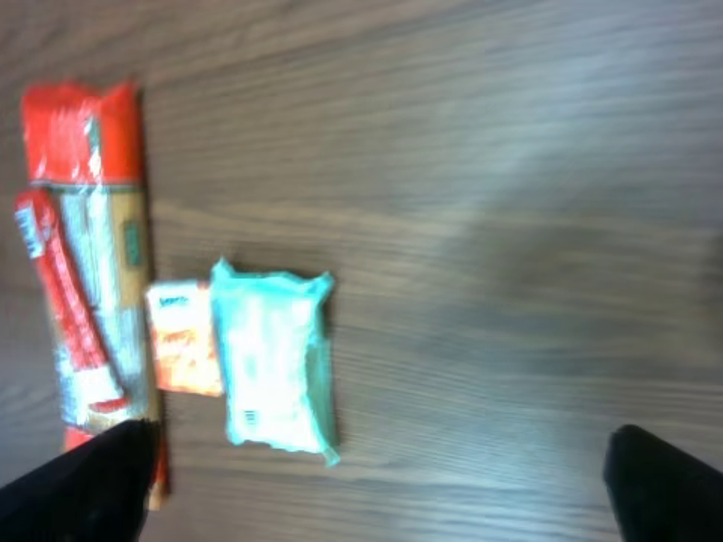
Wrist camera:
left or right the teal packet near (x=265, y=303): left
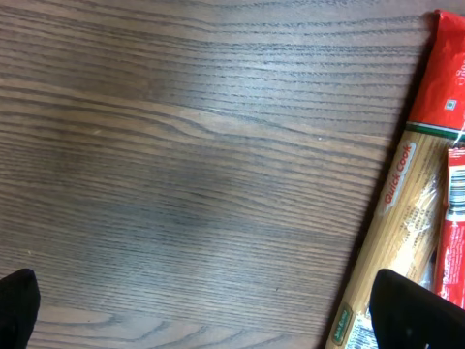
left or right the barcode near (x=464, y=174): right
